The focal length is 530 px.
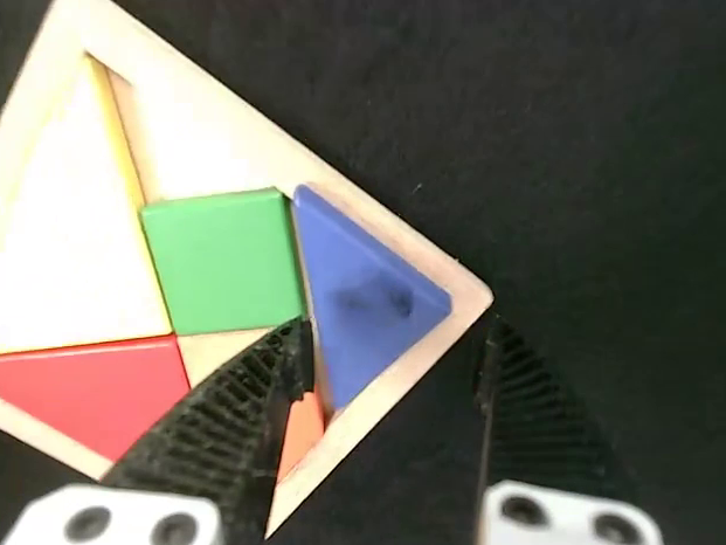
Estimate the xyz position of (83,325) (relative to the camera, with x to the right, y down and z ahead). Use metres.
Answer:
(-0.074, 0.014, 0.142)

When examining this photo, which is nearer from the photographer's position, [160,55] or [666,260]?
[160,55]

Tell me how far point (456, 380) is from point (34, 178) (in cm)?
12.1

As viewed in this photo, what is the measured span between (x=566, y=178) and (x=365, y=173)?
0.161ft

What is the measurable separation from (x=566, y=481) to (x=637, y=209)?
7.8 cm

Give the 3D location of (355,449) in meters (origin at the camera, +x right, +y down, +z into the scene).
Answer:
(-0.002, 0.055, 0.163)

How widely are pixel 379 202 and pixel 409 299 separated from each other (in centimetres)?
2.6

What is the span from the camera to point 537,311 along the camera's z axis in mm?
143

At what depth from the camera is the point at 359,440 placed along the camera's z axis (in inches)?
6.11

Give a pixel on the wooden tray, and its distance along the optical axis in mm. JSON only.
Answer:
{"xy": [221, 124], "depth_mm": 122}

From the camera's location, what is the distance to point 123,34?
4.48 inches

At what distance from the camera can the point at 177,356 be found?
5.69 inches

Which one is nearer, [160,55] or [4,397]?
[160,55]

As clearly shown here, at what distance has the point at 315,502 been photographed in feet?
0.56

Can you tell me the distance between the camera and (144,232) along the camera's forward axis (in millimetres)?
132

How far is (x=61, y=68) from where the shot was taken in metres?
0.12

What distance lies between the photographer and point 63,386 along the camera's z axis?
0.15m
